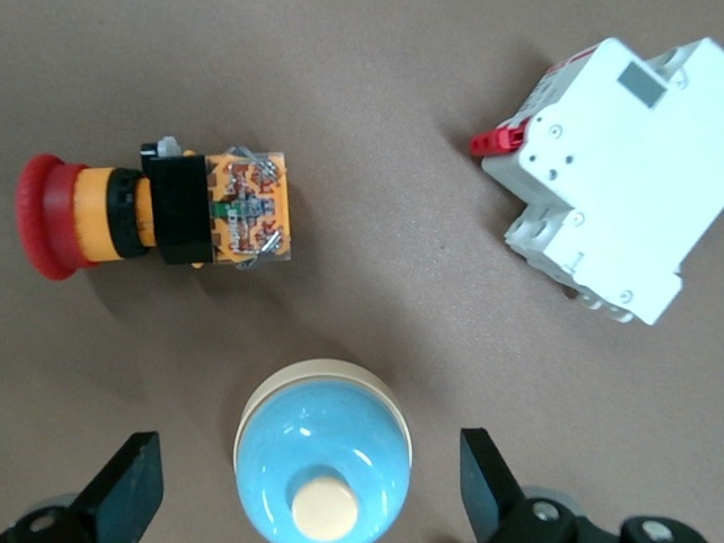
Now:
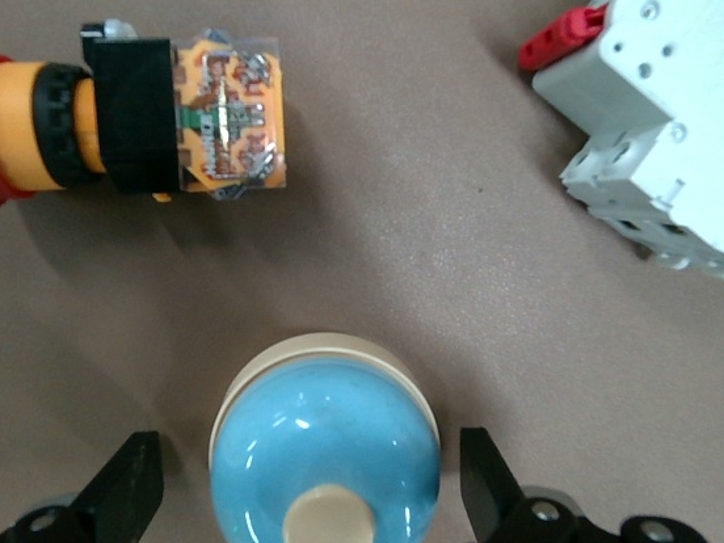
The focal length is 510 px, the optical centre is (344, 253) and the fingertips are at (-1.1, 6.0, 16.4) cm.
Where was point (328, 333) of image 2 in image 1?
[324, 359]
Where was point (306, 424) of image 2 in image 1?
[308, 432]
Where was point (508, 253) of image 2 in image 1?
[464, 296]
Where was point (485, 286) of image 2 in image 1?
[447, 321]
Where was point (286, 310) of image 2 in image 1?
[292, 340]
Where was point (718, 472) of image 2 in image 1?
[634, 463]
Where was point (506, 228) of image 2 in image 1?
[463, 276]
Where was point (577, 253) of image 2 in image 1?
[520, 295]
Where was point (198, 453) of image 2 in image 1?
[225, 453]
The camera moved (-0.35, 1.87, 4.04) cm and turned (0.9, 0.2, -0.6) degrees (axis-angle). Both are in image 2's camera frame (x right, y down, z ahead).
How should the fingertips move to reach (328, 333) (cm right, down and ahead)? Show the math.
Match in image 1: (324, 359)
Lens distortion: small
Corrected for the turn = (324, 359) rotated by (-0.9, -0.2, 0.6) degrees = (321, 367)
Disparity in y = 367 - 333 = 34 px
Pixels from centre = 367 - 253 = 114 px
Depth = (focal length × move down - pixels from centre × move ahead) / disparity = (510 × 1.87 - 114 × 4.04) / 34 = (953.7 - 460.56) / 34 = 493.14 / 34 = 14.5 cm
Right of the camera = (x - centre x) × depth / focal length = (328 - 344) × 14.5 / 510 = -0.5 cm
Down from the camera = (y - centre y) × depth / focal length = (333 - 253) × 14.5 / 510 = 2.3 cm
Offset = (right, down, depth) - fingertips = (-0.5, 2.3, 14.5) - (-1.1, 6.0, 16.4) = (0.6, -3.7, -1.9) cm
Would closing now pinch that exact spot? no
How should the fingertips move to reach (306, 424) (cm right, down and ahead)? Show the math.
Match in image 1: (308, 432)
Lens distortion: small
Corrected for the turn = (308, 432) rotated by (-0.9, -0.2, 0.6) degrees = (304, 441)
Disparity in y = 441 - 424 = 17 px
Pixels from centre = 441 - 253 = 188 px
Depth = (focal length × move down - pixels from centre × move ahead) / disparity = (510 × 1.87 - 188 × 4.04) / 17 = (953.7 - 759.52) / 17 = 194.18 / 17 = 11.4 cm
Right of the camera = (x - centre x) × depth / focal length = (306 - 344) × 11.4 / 510 = -0.8 cm
Down from the camera = (y - centre y) × depth / focal length = (424 - 253) × 11.4 / 510 = 3.8 cm
Offset = (right, down, depth) - fingertips = (-0.8, 3.8, 11.4) - (-1.1, 6.0, 16.4) = (0.3, -2.2, -5.0) cm
Would closing now pinch that exact spot? no
